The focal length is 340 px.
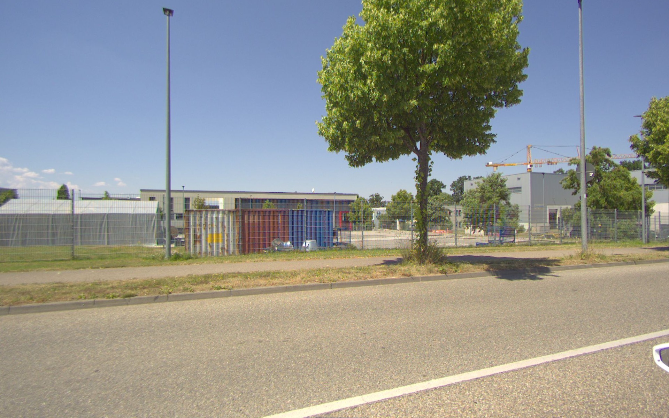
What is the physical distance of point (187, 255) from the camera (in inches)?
440

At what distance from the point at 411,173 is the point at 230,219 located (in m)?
10.5

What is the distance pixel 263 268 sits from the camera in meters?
8.22

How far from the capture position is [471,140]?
983 centimetres

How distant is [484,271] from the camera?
833cm

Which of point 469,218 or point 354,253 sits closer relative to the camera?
point 354,253

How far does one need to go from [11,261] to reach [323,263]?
8.62 meters

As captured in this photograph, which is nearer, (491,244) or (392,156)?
(392,156)

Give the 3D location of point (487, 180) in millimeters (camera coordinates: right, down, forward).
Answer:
(20258, -3995, 46122)

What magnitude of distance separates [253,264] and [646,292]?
846 cm

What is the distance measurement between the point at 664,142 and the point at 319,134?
14.9 meters

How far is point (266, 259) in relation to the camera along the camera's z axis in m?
10.6

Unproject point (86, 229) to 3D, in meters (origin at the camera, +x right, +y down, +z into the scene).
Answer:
(-22.53, 1.56, 30.85)

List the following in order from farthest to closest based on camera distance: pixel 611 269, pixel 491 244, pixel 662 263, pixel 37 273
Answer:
pixel 491 244, pixel 662 263, pixel 611 269, pixel 37 273

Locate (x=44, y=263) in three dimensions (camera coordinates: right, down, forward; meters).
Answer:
(-7.85, 1.35, 9.21)

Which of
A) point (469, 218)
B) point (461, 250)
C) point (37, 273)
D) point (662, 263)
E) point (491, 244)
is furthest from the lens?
point (469, 218)

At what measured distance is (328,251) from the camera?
12.5m

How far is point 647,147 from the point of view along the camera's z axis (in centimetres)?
1503

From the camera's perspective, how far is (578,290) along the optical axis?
668 cm

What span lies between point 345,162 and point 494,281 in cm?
442

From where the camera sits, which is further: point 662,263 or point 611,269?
point 662,263

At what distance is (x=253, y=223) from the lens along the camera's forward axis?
1692 cm

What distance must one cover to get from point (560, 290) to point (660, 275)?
402 cm
